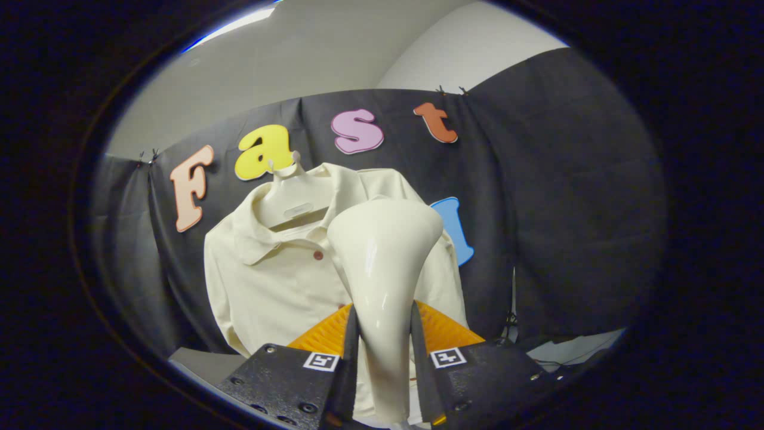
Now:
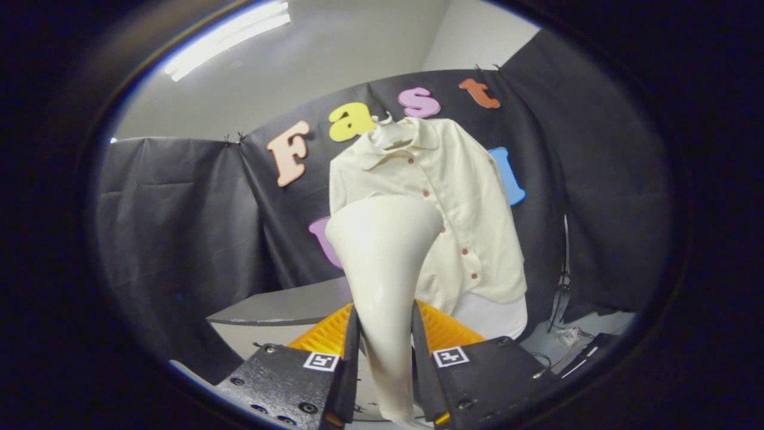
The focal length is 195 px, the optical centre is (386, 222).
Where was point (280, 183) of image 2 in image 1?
[179, 227]
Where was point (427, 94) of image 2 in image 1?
[370, 120]
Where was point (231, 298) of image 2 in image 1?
out of view
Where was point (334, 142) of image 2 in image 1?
[238, 181]
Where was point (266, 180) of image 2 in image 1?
[168, 219]
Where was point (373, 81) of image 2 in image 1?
[309, 97]
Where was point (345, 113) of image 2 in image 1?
[259, 140]
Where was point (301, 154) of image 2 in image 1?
[199, 193]
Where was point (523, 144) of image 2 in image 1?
[478, 189]
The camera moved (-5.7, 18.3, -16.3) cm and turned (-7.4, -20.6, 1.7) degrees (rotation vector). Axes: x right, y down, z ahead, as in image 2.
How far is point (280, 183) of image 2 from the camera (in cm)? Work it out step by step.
In image 1: (179, 227)
Lens distortion: too large to triangulate
Depth ≈ 79.5 cm
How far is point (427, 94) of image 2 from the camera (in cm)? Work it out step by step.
In image 1: (370, 120)
Lens distortion: too large to triangulate
Depth ≈ 76.8 cm
